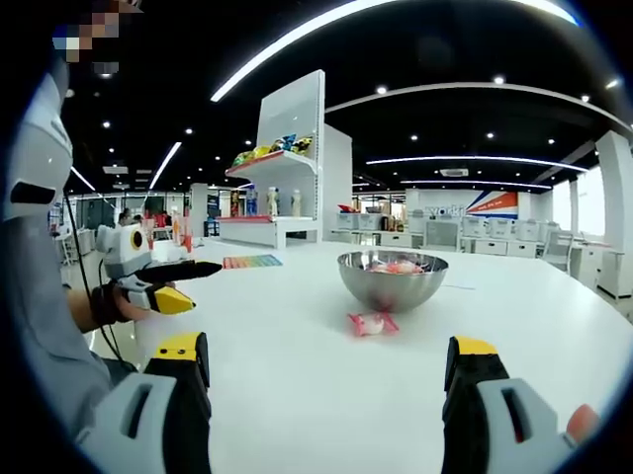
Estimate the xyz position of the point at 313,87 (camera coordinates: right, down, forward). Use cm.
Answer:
(-9.4, -114.5, 127.9)

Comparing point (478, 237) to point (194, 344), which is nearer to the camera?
point (194, 344)

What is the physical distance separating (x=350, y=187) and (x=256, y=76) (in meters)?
2.56

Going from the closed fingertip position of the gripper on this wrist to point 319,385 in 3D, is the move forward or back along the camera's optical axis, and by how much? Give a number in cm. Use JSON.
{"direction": "forward", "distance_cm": 4.4}

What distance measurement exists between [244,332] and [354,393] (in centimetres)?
18.4

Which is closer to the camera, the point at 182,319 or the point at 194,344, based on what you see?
the point at 194,344

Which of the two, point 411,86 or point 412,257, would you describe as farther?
point 411,86

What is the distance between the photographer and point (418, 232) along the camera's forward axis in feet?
7.42

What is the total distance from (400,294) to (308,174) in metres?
1.18

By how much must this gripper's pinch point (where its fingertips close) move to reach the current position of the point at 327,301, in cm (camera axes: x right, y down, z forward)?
(-0.6, 7.0, 27.0)

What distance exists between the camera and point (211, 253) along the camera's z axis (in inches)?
34.77

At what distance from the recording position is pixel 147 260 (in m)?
0.23

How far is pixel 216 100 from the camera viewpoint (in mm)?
2096

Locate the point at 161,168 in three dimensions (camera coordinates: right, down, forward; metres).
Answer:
(-4.973, -2.122, 4.620)

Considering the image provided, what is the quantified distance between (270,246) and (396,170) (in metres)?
5.83

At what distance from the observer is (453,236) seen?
1998 mm

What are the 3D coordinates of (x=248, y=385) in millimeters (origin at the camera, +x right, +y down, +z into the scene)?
(-78, 150, 161)

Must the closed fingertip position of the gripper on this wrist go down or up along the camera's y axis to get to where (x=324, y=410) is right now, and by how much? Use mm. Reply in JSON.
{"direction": "down", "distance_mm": 97}

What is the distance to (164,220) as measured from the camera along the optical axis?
4.57 m

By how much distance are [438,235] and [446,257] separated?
147.2cm

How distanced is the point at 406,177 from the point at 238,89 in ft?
18.03

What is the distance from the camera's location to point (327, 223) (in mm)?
3246

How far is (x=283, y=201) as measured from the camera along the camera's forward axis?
4.693 feet

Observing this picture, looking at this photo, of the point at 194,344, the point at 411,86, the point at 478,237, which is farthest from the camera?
the point at 411,86

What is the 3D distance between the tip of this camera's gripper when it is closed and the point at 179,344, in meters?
0.10

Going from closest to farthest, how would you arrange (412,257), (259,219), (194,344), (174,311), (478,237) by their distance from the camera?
(194,344), (174,311), (412,257), (259,219), (478,237)

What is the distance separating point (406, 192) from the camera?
571.4 centimetres
